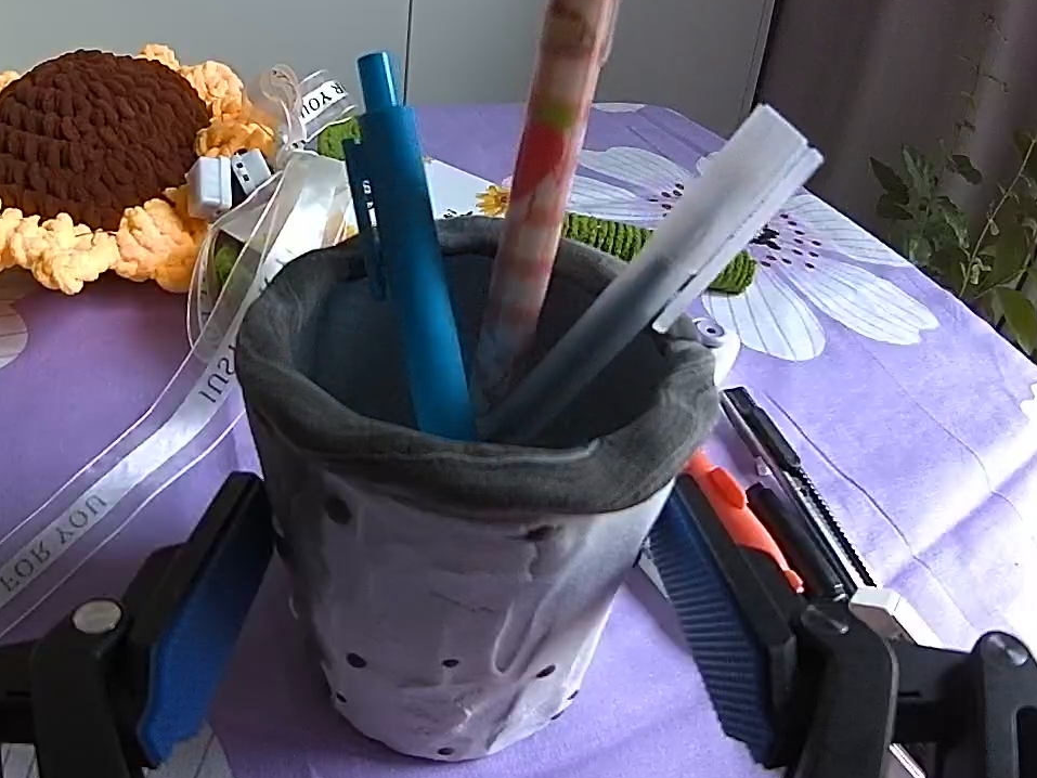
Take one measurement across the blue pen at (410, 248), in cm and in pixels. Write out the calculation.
True size ≈ 1.3 cm
Edge pixels: (365, 258), (438, 243)
Size in pixels = √((438 - 365)² + (258 - 243)²) = 75 px
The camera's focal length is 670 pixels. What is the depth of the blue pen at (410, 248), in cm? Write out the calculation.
Depth = focal length × true size / size in pixels = 670 × 1.3 / 75 = 11.6 cm
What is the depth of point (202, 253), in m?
0.236
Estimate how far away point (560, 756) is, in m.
0.129
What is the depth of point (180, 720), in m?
0.068
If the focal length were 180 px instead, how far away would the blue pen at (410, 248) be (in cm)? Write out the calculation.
Depth = focal length × true size / size in pixels = 180 × 1.3 / 75 = 3.1 cm
